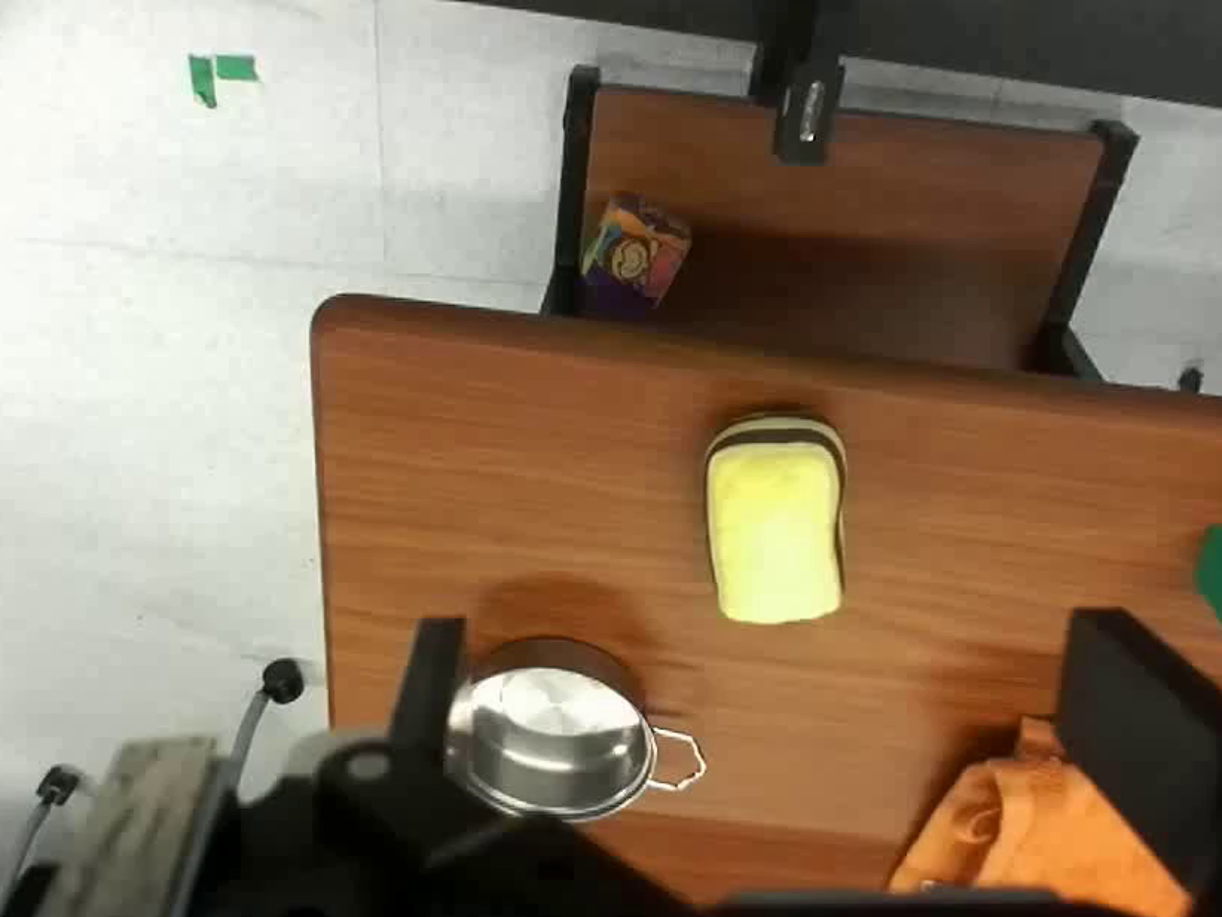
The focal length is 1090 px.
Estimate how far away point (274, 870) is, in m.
0.10
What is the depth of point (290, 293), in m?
1.24
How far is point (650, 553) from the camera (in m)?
0.48
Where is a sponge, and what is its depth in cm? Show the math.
Pixel: (775, 455)
Edge pixels: (775, 416), (775, 623)
Size in pixels = 623 - 416 = 207 px
Actual size ≈ 8.1 cm
Depth = focal length * actual size / size in pixels = 1090 * 8.1 / 207 = 42.7 cm
